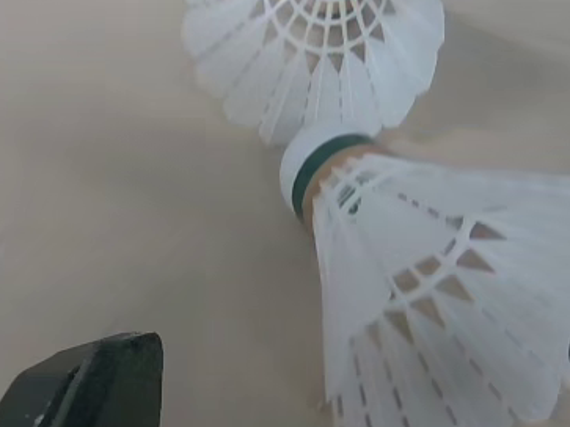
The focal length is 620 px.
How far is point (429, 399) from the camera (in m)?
0.120
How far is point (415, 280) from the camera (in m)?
0.131
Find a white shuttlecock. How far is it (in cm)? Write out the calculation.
Pixel: (314, 22)
Endpoints: (184, 30), (443, 30)
Apparent span = 443 − 184 = 259 px
True span ≈ 7.6 cm
Depth = focal length × true span / apparent span = 620 × 7.6 / 259 = 18.2 cm
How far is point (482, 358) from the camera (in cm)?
12.2
